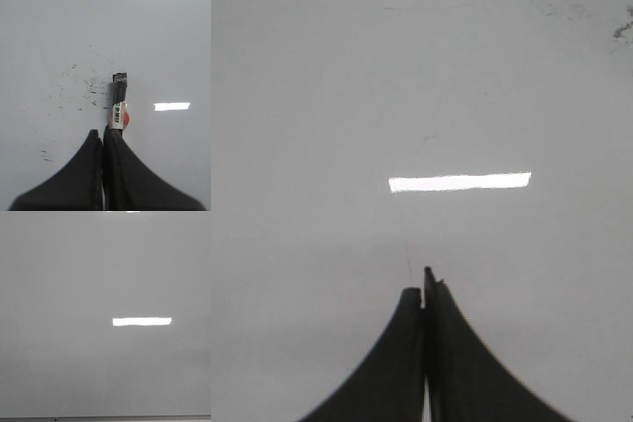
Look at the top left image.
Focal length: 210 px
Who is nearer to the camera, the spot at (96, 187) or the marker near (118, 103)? The spot at (96, 187)
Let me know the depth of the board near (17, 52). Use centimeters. 33.9 cm
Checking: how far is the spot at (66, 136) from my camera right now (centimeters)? 32.6 cm
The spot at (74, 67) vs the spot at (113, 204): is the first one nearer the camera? No
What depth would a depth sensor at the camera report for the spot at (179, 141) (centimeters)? 32.5 cm
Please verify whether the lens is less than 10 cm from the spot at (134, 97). No
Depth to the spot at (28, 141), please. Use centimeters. 32.6 cm
